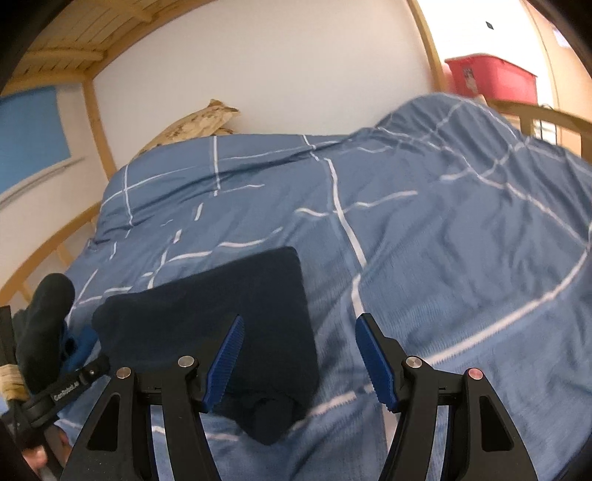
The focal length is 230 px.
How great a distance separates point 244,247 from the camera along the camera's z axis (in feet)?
1.107

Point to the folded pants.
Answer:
[221,314]

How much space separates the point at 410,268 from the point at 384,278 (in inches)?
1.18

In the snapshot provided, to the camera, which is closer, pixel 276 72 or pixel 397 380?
pixel 397 380

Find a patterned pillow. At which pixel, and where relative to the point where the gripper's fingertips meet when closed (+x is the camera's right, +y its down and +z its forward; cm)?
(192, 124), offset (-37.8, -49.7, 51.8)

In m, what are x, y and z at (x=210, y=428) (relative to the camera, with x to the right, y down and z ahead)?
(-0.070, 0.137, 0.131)

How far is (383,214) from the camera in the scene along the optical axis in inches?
12.47

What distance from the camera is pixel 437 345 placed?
136mm

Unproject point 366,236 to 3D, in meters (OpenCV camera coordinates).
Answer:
(0.087, -0.023, 0.285)

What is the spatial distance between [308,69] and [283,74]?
12.1cm

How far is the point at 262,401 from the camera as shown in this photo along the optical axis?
0.128 meters

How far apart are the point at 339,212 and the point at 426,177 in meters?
0.202

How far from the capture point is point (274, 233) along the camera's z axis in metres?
0.339

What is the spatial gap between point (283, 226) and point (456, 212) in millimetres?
255

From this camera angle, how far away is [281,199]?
405mm

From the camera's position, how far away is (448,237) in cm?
23.0

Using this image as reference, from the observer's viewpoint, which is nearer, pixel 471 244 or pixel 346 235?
pixel 471 244

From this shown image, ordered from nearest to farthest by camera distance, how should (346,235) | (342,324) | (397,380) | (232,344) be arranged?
(397,380)
(232,344)
(342,324)
(346,235)

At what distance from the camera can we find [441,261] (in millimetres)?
208

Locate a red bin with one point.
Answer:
[491,77]
